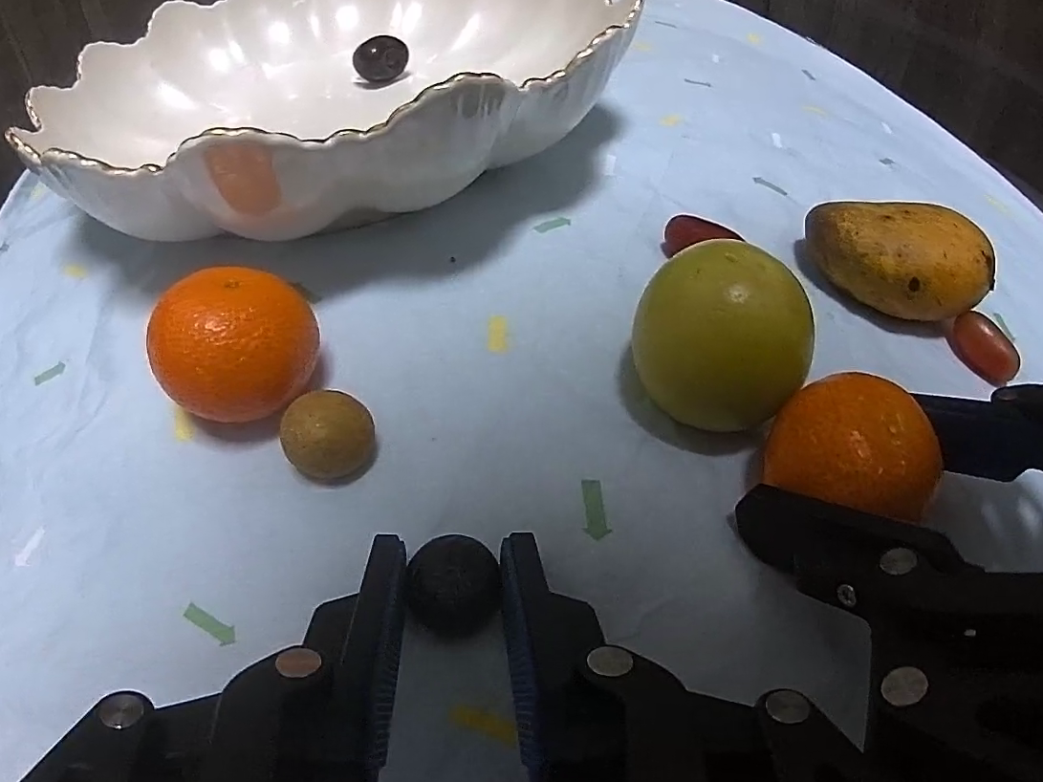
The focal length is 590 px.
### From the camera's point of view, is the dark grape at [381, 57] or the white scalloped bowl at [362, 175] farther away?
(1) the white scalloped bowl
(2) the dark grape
2

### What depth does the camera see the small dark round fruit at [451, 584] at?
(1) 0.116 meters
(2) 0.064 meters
1

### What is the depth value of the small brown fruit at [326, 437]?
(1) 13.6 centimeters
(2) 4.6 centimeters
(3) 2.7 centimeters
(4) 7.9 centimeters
1

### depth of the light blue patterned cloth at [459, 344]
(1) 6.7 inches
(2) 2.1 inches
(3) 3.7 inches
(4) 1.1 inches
1

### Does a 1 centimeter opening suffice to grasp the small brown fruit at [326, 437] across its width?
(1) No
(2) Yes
1

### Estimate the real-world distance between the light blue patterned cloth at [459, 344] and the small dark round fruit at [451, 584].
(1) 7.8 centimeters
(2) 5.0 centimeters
1

